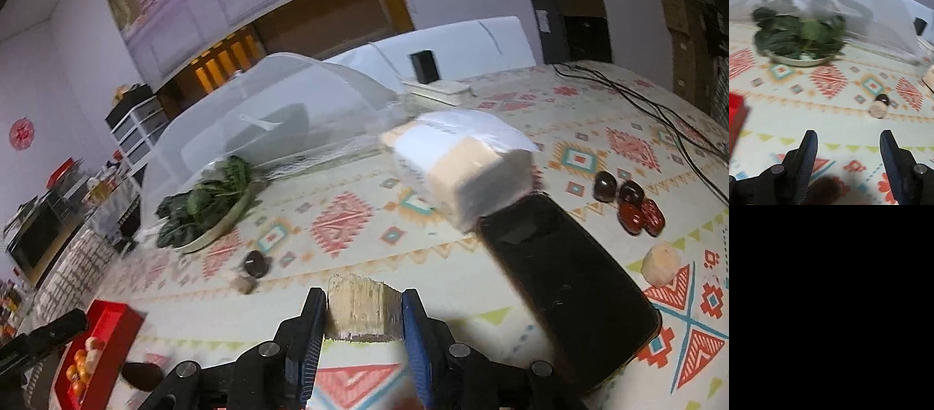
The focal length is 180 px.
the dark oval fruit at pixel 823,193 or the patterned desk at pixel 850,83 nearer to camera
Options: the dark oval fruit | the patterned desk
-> the dark oval fruit
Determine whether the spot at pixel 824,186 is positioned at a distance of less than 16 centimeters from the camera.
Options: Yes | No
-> No
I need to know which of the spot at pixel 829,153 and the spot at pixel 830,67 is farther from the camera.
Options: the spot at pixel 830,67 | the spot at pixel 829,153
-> the spot at pixel 830,67
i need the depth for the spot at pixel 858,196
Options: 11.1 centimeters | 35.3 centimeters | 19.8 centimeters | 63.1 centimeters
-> 19.8 centimeters
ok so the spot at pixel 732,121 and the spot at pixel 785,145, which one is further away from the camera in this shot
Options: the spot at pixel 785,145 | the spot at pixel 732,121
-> the spot at pixel 785,145
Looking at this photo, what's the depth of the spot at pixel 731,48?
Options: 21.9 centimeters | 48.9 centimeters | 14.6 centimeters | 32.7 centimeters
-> 32.7 centimeters
